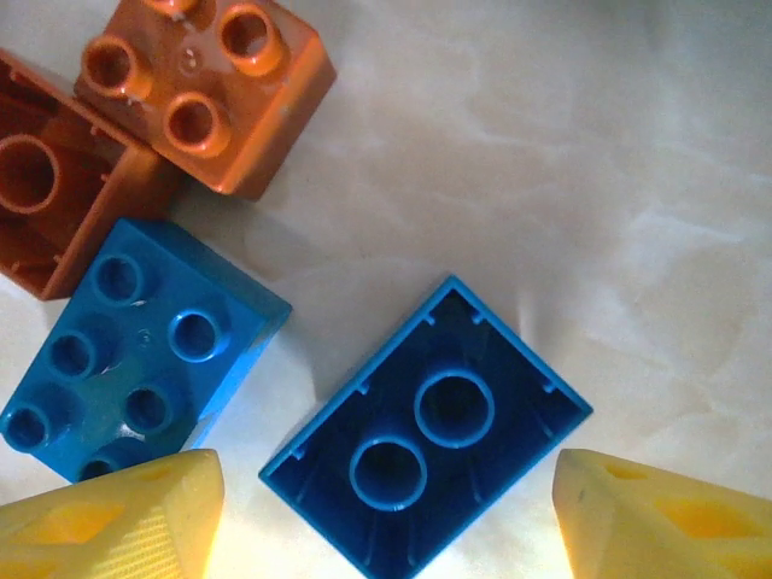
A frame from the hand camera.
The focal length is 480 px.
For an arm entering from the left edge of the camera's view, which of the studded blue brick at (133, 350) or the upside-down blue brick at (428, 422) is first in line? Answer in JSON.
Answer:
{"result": "the studded blue brick"}
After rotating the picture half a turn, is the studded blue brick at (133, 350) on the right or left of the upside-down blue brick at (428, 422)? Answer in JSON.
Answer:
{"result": "right"}
